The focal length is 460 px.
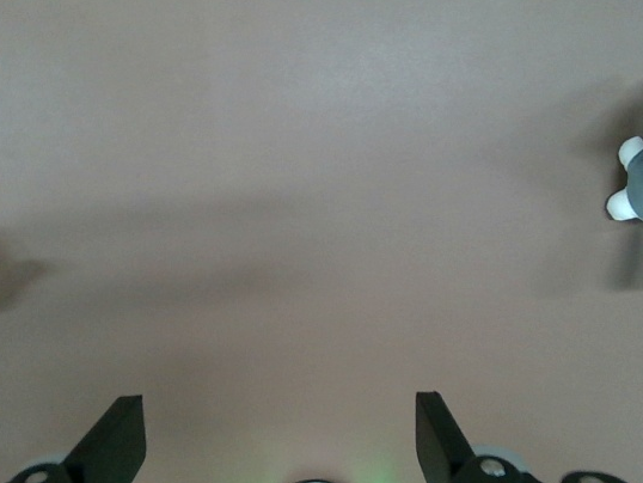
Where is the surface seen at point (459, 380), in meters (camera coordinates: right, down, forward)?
(0.206, 0.208, 0.698)

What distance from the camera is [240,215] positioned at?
24.70 inches

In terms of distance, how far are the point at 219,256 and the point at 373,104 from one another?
0.955 ft

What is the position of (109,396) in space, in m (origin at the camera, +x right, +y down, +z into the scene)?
(-0.318, 0.232, 0.686)

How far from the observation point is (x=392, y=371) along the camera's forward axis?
0.69 m

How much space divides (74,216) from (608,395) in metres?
0.82

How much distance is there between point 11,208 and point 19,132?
0.344 ft

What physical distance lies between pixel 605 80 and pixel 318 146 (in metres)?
0.38

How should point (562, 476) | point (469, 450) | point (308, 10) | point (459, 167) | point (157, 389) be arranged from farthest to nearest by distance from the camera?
point (562, 476) > point (157, 389) > point (459, 167) > point (308, 10) > point (469, 450)

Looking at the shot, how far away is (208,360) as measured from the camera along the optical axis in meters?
0.68

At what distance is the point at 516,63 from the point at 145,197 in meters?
0.52

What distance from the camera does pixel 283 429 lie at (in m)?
0.71

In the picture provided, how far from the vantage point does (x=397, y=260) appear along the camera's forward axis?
0.65m

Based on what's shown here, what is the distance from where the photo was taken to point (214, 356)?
0.68 m

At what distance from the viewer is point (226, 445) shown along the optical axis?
71.3 cm

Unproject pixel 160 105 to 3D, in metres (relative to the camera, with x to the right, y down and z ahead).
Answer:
(-0.208, -0.176, 0.589)

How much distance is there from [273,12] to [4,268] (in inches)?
19.94

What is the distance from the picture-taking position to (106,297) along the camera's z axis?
0.65 metres

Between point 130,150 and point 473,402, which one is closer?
point 130,150

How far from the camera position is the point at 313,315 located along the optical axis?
2.182 feet

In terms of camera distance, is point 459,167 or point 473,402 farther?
point 473,402

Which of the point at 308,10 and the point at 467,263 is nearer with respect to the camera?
the point at 308,10

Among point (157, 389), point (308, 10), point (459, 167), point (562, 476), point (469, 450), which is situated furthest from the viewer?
point (562, 476)
